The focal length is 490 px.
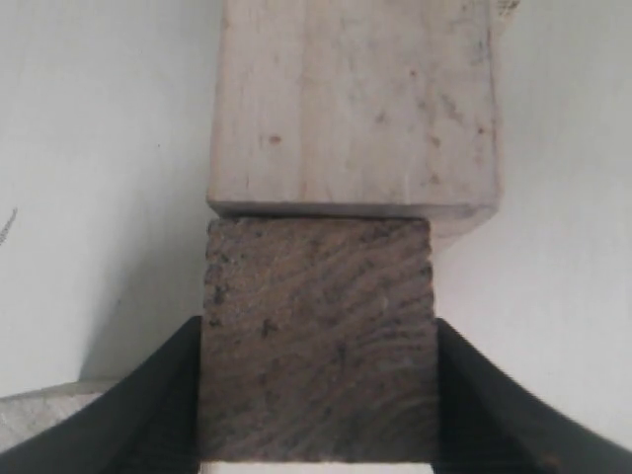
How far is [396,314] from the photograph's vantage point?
3.69 inches

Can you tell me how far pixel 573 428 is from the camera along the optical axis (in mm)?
71

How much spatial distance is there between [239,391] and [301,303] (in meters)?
0.020

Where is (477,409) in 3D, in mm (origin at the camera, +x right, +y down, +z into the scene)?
(26, 31, 80)

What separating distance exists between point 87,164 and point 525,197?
0.144 m

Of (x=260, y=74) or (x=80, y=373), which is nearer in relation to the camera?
(x=260, y=74)

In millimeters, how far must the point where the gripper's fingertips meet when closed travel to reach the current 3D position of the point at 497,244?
68

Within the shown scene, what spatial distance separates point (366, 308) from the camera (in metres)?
0.094

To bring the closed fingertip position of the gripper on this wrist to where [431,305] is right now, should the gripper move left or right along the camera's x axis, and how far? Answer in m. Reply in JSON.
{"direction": "right", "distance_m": 0.021}

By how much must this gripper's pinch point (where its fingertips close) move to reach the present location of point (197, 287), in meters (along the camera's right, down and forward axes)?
(-0.039, -0.012, 0.034)

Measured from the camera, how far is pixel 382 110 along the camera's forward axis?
3.59 inches

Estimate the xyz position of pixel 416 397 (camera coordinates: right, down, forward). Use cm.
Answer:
(1.9, 3.3, 9.1)

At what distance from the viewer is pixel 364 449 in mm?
66

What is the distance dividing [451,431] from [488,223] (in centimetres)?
8.0

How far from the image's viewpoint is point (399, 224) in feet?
0.315

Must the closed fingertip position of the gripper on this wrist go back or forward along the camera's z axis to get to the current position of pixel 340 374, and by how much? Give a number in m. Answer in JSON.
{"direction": "back", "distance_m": 0.029}

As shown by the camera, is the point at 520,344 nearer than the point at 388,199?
No

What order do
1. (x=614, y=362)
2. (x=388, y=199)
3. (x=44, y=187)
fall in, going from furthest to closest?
(x=44, y=187) > (x=614, y=362) > (x=388, y=199)

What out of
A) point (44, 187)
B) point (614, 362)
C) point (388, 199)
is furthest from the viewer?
point (44, 187)

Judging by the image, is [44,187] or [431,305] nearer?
[431,305]

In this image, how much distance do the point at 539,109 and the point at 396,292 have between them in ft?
0.333

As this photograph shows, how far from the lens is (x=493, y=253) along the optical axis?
0.495ft

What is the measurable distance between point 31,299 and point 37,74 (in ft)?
0.261

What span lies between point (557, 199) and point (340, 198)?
0.097 m

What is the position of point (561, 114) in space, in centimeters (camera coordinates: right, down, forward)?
(8.0, -3.4, 16.0)

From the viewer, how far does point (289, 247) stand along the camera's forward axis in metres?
0.095

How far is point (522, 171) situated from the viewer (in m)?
0.156
